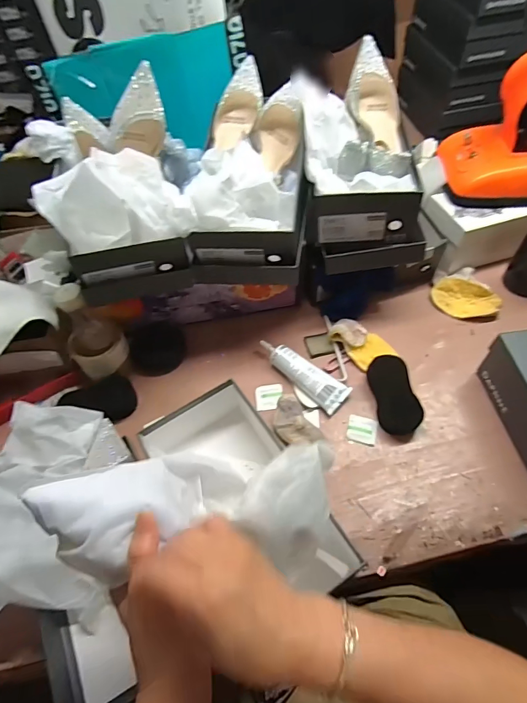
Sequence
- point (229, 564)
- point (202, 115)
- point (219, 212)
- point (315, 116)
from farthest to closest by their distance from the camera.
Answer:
point (202, 115), point (315, 116), point (219, 212), point (229, 564)

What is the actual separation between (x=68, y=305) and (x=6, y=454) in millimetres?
221

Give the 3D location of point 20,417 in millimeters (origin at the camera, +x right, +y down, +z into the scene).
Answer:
(-334, 91, 546)

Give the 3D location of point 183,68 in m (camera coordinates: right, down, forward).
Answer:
(-0.140, -0.493, 0.693)

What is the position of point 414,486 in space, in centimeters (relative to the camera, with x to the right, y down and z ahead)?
(21.7, 19.3, 57.0)

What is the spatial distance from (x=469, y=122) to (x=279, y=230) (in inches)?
28.29

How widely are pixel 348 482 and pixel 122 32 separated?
31.17 inches

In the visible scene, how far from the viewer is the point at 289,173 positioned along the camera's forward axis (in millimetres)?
656

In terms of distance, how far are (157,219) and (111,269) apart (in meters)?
0.10

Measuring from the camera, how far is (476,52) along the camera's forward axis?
86.2 cm

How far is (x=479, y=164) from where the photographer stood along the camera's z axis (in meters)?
0.72

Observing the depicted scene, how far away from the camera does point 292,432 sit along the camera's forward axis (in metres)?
0.61

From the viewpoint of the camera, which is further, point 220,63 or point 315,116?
point 220,63

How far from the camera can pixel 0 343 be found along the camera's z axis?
0.61 m

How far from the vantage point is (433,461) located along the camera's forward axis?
1.934 ft

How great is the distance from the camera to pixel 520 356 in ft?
1.85

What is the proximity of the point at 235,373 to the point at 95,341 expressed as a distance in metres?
0.24

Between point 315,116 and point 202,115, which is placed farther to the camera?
point 202,115

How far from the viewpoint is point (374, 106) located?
0.69 m

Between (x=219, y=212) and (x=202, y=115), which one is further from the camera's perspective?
(x=202, y=115)

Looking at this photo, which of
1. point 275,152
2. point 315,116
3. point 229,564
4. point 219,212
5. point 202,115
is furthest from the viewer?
point 202,115

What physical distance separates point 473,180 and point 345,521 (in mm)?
636

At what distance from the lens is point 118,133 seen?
59.5 cm
